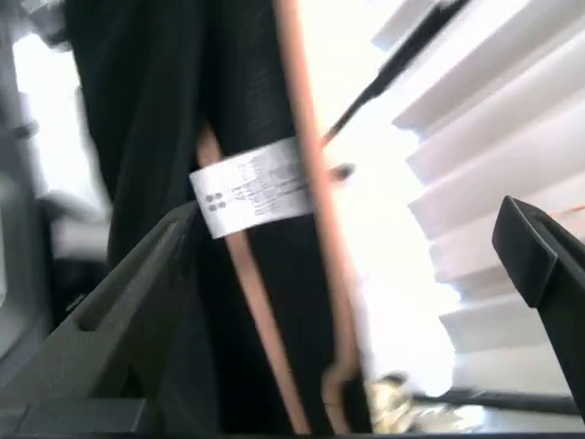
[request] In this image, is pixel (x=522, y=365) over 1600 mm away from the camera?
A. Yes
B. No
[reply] B. No
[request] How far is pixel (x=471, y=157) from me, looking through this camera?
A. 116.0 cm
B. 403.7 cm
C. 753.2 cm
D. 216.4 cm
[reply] A. 116.0 cm
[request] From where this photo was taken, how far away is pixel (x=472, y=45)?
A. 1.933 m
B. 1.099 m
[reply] B. 1.099 m
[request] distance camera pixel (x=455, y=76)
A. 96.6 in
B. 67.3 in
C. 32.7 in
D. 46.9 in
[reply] D. 46.9 in
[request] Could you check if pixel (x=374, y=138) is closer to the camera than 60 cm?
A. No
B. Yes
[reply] A. No
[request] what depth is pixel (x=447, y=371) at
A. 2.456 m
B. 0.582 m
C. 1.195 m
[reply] C. 1.195 m
